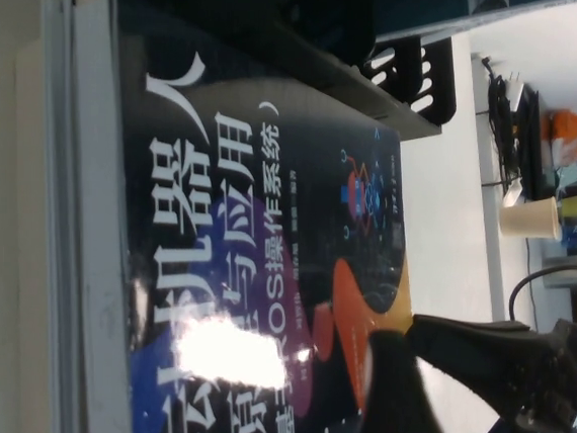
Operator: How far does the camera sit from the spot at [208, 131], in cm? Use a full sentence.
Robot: The spot at [208, 131] lies at roughly 23.6 centimetres from the camera.
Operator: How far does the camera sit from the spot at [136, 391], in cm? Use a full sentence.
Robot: The spot at [136, 391] lies at roughly 18.9 centimetres from the camera.
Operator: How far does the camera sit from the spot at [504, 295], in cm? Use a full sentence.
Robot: The spot at [504, 295] lies at roughly 117.3 centimetres from the camera.
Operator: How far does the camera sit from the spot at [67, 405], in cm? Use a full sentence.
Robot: The spot at [67, 405] lies at roughly 21.0 centimetres from the camera.
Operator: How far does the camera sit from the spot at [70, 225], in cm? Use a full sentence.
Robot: The spot at [70, 225] lies at roughly 22.1 centimetres from the camera.
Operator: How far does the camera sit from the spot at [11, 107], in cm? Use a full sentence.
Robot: The spot at [11, 107] lies at roughly 25.9 centimetres from the camera.
